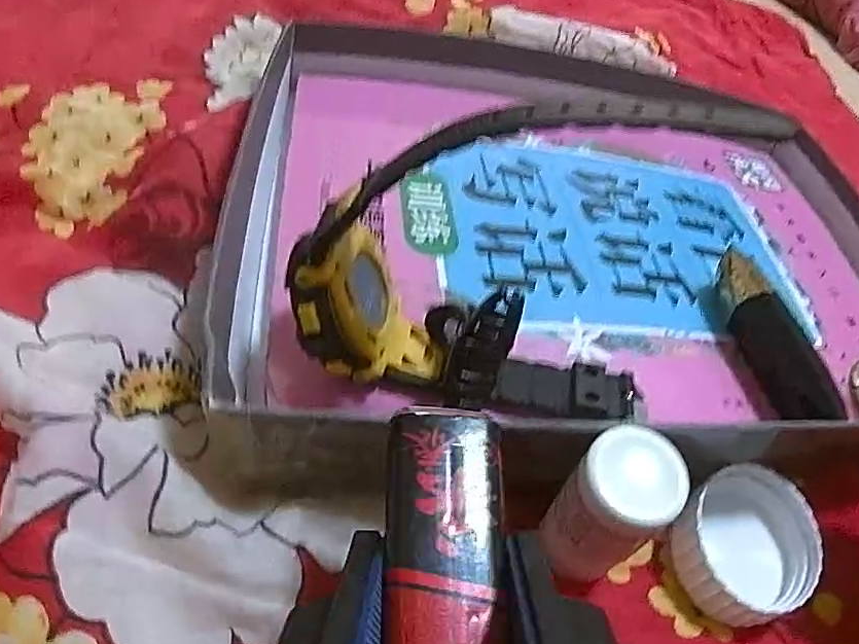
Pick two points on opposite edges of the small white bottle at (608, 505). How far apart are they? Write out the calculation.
Actual span ≈ 2.6 cm
Endpoints: (567, 477), (656, 538)
Span in pixels = √((656 − 567)² + (538 − 477)²) = 108 px
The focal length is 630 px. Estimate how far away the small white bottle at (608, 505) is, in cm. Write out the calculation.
Depth = focal length × actual span ÷ span in pixels = 630 × 2.6 ÷ 108 = 15.2 cm
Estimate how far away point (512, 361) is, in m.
0.194
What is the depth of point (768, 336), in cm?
21.3
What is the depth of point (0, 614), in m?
0.109
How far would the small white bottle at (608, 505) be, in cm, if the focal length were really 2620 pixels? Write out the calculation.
Depth = focal length × actual span ÷ span in pixels = 2620 × 2.6 ÷ 108 = 63.1 cm
